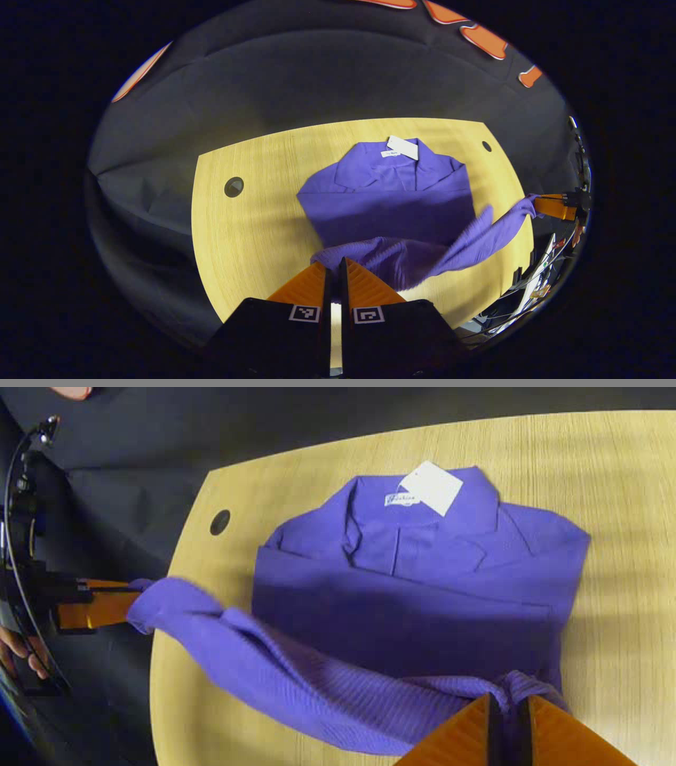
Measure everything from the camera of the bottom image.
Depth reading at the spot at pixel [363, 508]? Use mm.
464
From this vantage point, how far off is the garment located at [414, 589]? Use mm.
376
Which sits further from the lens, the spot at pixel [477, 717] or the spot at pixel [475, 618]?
spot at pixel [475, 618]
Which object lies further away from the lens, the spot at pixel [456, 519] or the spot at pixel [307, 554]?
spot at pixel [307, 554]
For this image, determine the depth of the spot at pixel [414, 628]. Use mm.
361
